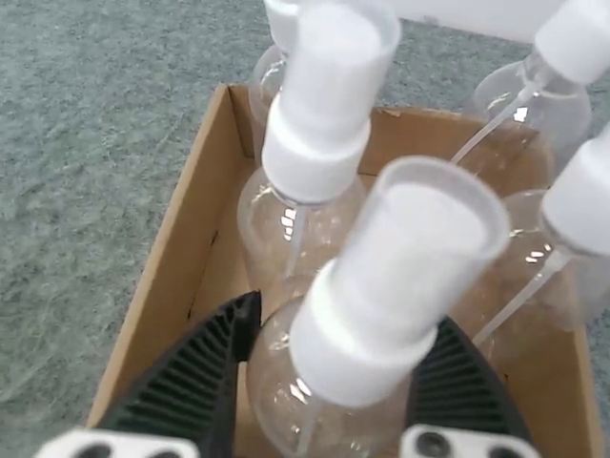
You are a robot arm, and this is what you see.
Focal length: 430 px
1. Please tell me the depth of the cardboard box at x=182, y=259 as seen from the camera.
177 millimeters
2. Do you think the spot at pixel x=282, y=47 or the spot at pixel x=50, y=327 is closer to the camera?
the spot at pixel x=282, y=47
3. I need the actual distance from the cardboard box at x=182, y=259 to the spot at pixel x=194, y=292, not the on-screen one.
28 millimeters
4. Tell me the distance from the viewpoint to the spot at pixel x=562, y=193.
117 millimeters
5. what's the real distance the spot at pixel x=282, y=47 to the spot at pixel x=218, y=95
68 millimeters
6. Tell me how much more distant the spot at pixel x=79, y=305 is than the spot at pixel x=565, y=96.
51 millimeters
